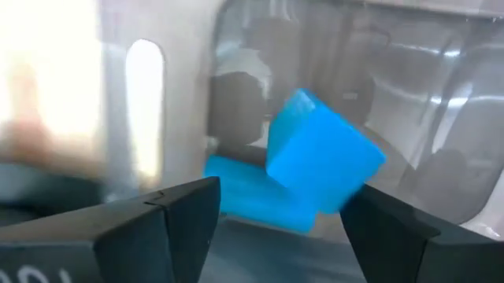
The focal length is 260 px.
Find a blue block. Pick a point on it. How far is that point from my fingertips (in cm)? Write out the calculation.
Where the fingertips would meet: pixel (278, 189), depth ≈ 11.0 cm
Blue block: pixel (324, 158), depth ≈ 8.1 cm
Ahead = object depth - fingertip depth = 8.1 - 11.0 = -2.9 cm
Right of the fingertips ≈ 1.2 cm
Down from the fingertips ≈ -1.5 cm
Total distance = √(ahead² + right² + down²) = √((-2.9)² + 1.2² + (-1.5)²) = 3.5 cm
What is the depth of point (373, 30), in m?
0.13
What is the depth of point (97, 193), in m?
0.16
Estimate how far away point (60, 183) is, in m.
0.16
